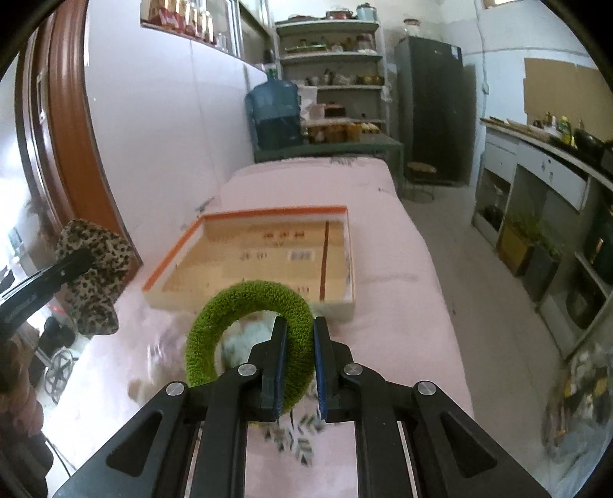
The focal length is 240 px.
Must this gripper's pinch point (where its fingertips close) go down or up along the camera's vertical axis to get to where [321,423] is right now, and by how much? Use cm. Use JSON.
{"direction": "down", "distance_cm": 10.6}

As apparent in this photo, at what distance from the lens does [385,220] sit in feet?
1.440

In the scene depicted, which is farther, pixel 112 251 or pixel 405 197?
pixel 405 197

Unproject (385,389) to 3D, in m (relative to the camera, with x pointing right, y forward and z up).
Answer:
(0.026, 0.062, -0.039)

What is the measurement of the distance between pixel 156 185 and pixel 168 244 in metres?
0.150

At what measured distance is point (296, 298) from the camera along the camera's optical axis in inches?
4.79

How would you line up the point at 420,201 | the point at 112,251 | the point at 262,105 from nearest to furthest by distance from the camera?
the point at 112,251 → the point at 262,105 → the point at 420,201

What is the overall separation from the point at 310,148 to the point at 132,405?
1254 millimetres

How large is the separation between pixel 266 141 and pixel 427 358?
130.6 centimetres

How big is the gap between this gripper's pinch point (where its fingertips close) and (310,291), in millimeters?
174

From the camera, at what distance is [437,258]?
116.3cm

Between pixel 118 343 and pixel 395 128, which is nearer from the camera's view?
pixel 118 343

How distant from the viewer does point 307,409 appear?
0.611 feet

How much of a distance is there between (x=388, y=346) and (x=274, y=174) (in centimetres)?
65.3

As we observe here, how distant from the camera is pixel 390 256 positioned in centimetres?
34.7

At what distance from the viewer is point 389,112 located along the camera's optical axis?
1862 mm

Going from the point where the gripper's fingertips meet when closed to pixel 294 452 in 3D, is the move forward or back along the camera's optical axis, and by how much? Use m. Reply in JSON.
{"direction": "forward", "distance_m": 0.023}

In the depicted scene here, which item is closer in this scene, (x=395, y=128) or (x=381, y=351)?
(x=381, y=351)

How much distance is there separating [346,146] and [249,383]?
124.4 centimetres

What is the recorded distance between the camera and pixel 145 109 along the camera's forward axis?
1.205 ft

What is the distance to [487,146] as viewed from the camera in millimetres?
993

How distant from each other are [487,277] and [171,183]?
1.416 m

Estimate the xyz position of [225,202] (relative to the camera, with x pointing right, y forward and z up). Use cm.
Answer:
(-21.0, 60.4, 16.3)

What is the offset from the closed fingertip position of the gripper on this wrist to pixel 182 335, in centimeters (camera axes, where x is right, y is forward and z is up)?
(-9.8, 3.9, -2.3)

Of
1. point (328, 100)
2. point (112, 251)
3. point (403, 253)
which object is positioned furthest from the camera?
point (328, 100)

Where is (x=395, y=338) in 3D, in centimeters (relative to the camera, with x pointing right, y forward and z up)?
(10.2, 23.7, -8.3)

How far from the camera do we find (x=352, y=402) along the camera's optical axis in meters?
0.063
